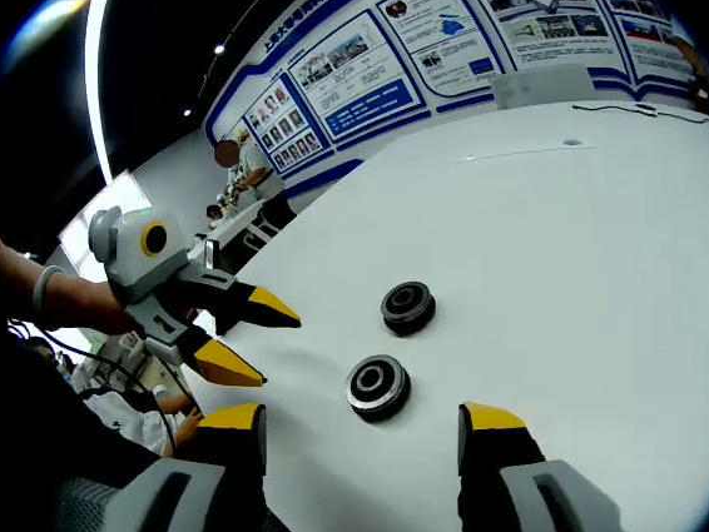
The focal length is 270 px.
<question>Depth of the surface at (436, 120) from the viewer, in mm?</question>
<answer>about 1994 millimeters</answer>
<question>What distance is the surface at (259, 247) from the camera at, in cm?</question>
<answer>about 213.6 centimeters</answer>
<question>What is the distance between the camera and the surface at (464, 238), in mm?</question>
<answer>about 261 millimeters</answer>
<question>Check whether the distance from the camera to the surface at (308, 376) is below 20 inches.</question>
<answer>yes</answer>
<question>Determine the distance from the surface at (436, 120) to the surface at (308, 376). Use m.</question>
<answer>about 2.371 meters</answer>
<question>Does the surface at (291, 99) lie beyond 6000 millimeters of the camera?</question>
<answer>no</answer>
